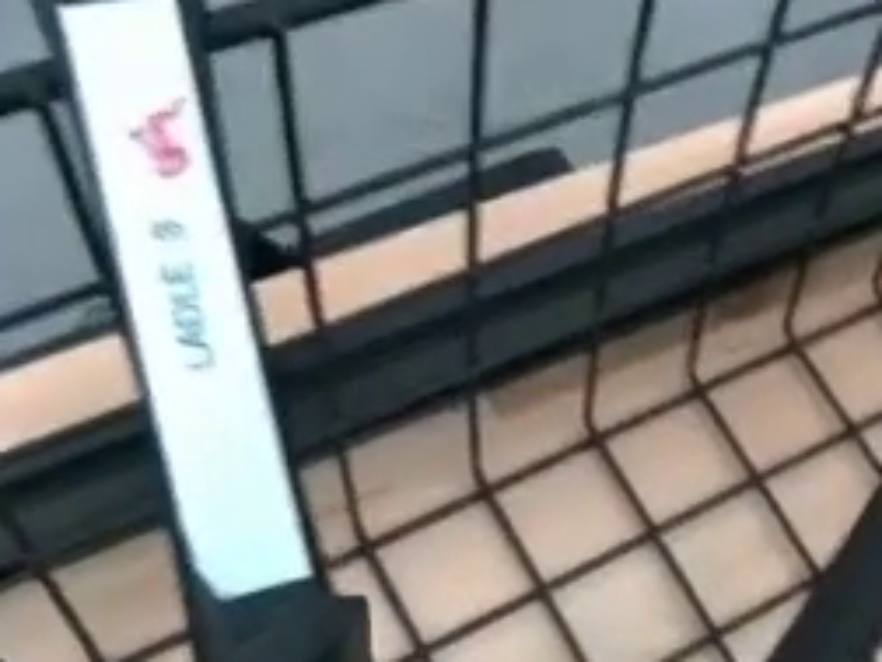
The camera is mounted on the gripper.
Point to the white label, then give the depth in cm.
column 176, row 334, 13.0cm
